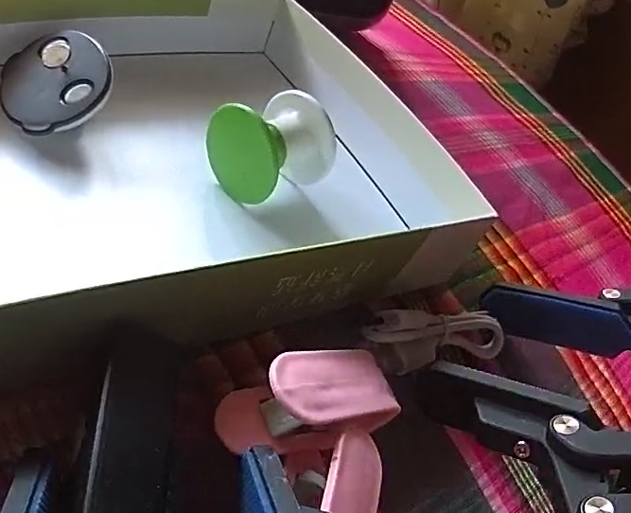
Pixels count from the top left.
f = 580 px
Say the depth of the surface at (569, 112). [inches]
I'd estimate 38.4 in.
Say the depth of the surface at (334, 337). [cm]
That's 17.3 cm.
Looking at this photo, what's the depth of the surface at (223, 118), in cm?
18.5 cm, roughly.
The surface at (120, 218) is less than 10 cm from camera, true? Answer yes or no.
no
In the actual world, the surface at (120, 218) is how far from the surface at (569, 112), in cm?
About 99.8 cm.
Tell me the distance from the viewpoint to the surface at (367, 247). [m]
The depth is 0.154 m.
